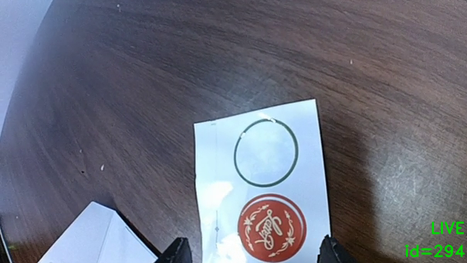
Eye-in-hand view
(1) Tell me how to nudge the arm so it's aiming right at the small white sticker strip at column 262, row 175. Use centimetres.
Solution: right 0.4cm; up 1.1cm
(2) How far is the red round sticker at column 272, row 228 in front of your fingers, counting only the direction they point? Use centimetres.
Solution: approximately 2.0cm
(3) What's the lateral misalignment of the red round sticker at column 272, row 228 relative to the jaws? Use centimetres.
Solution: right 0.8cm
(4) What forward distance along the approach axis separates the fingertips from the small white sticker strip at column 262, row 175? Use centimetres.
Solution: approximately 3.7cm
